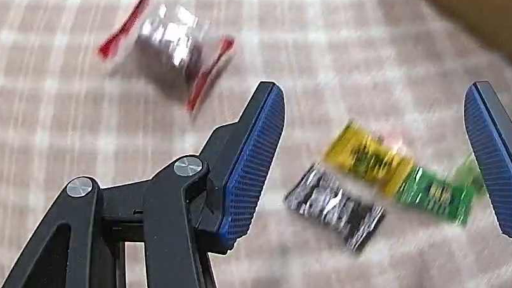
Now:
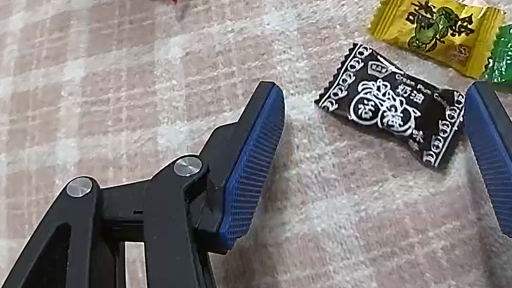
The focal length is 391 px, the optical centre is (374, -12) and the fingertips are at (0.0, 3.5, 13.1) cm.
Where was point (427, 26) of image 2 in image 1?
[363, 159]
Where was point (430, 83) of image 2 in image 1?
[358, 198]
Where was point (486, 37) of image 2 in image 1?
[400, 174]
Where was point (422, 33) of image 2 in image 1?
[359, 163]
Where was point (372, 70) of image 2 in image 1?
[323, 182]
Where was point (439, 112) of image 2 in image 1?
[361, 218]
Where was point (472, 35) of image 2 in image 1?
[391, 171]
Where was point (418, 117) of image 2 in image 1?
[348, 218]
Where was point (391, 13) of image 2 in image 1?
[341, 147]
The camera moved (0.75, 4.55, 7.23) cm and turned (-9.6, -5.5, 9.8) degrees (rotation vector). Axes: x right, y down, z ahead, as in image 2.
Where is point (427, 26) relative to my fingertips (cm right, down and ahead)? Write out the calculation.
In image 1: (363, 159)
Lens distortion: too large to triangulate
Depth ≈ 14.3 cm
Right of the camera = (x − centre x) × depth / focal length = (427 − 374) × 14.3 / 391 = 1.9 cm
Down from the camera = (y − centre y) × depth / focal length = (26 − (-12)) × 14.3 / 391 = 1.4 cm
Offset = (right, down, depth) − fingertips = (1.9, 1.4, 14.3) − (0.0, 3.5, 13.1) = (1.9, -2.1, 1.2) cm
Would closing now pinch that exact spot? no
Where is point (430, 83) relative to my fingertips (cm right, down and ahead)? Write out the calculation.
In image 1: (358, 198)
Lens distortion: too large to triangulate
Depth ≈ 13.9 cm
Right of the camera = (x − centre x) × depth / focal length = (430 − 374) × 13.9 / 391 = 2.0 cm
Down from the camera = (y − centre y) × depth / focal length = (83 − (-12)) × 13.9 / 391 = 3.4 cm
Offset = (right, down, depth) − fingertips = (2.0, 3.4, 13.9) − (0.0, 3.5, 13.1) = (2.0, -0.1, 0.8) cm
Would closing now pinch that exact spot? maybe
